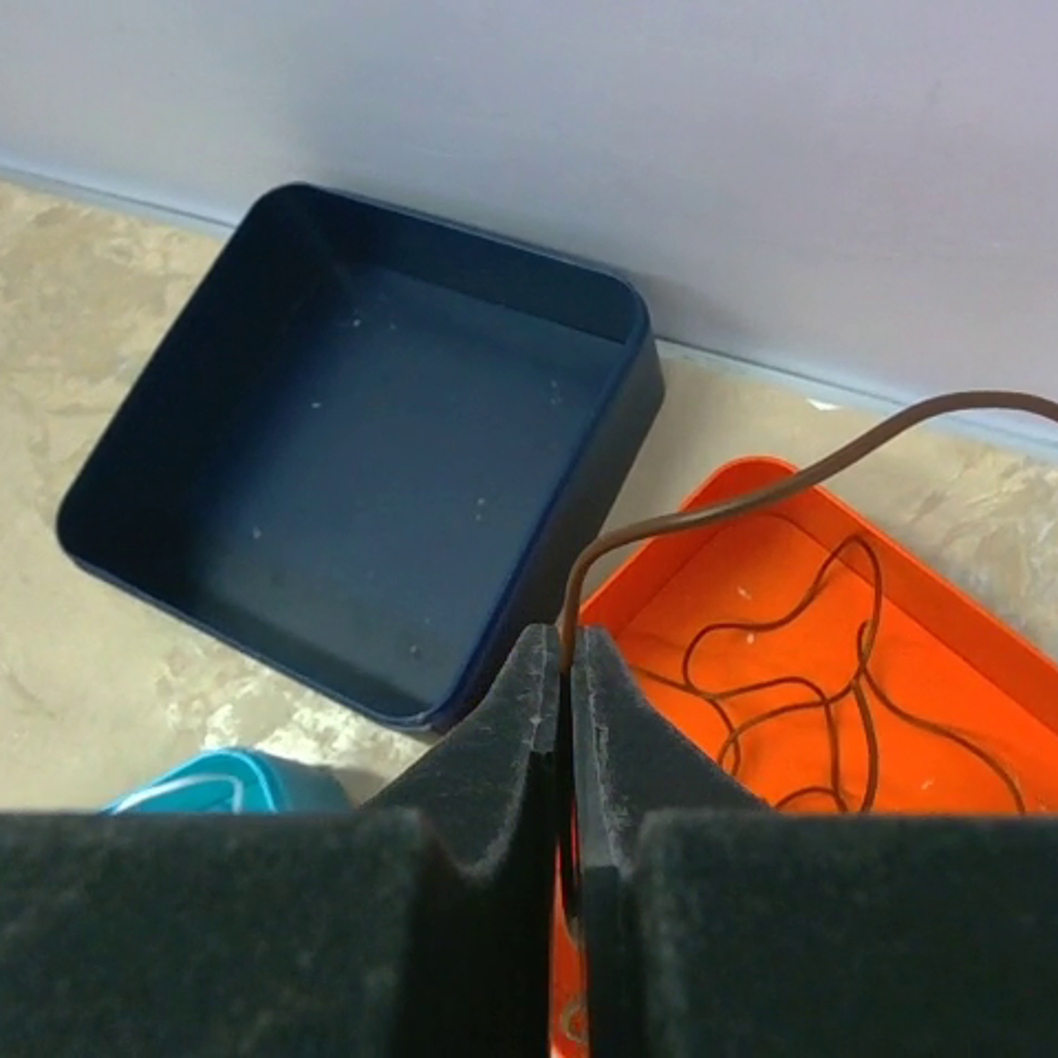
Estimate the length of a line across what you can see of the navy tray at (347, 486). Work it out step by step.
Real size: about 19.4 cm
Opposite edges: (258, 656), (477, 233)
Apparent size = sqrt((477 - 258)^2 + (656 - 233)^2) = 476 px
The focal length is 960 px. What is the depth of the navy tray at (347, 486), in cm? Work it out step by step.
Distance = focal length * real size / apparent size = 960 * 19.4 / 476 = 39.1 cm
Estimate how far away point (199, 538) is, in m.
0.418
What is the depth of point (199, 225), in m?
0.485
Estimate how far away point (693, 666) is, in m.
0.357
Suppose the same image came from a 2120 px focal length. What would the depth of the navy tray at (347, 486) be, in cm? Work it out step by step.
Distance = focal length * real size / apparent size = 2120 * 19.4 / 476 = 86.4 cm
